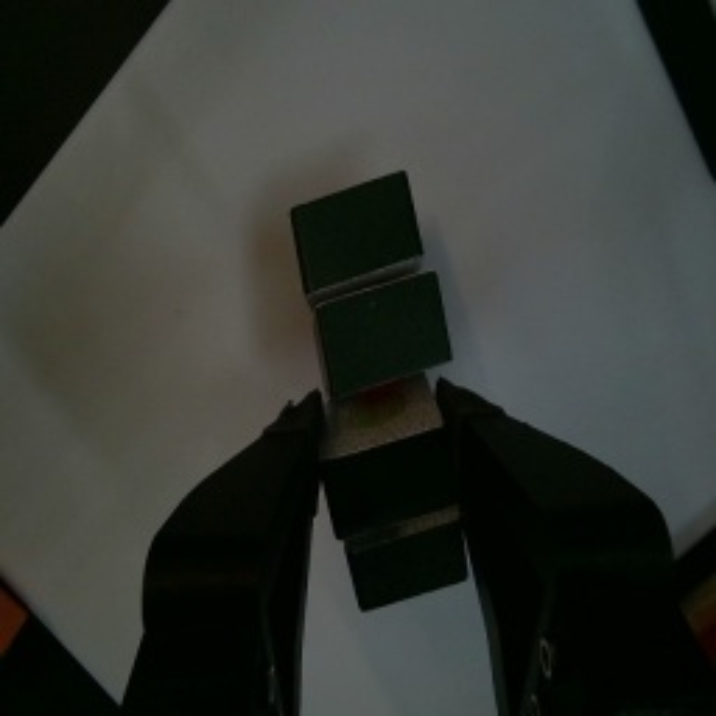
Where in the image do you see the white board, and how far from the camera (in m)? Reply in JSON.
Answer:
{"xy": [166, 253], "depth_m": 0.161}

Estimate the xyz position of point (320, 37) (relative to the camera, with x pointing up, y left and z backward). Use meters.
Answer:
(0.082, 0.014, -0.147)

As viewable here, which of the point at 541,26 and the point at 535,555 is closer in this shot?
the point at 535,555

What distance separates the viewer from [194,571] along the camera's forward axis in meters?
0.07

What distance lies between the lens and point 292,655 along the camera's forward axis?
10.0 cm

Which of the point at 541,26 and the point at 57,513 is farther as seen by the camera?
the point at 57,513

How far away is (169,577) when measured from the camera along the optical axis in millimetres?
70

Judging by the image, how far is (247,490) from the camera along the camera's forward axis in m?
0.09

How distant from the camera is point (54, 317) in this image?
0.540ft

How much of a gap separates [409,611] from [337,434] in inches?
4.30

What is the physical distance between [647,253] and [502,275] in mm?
57

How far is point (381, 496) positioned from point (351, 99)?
102mm

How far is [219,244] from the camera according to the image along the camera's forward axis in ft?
0.53

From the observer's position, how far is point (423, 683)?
0.21 m

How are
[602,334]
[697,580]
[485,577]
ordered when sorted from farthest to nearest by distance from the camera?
[697,580]
[602,334]
[485,577]

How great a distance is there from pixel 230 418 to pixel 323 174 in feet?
0.26

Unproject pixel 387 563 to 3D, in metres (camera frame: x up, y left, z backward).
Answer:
(-0.043, -0.007, -0.122)

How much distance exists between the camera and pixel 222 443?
0.584ft
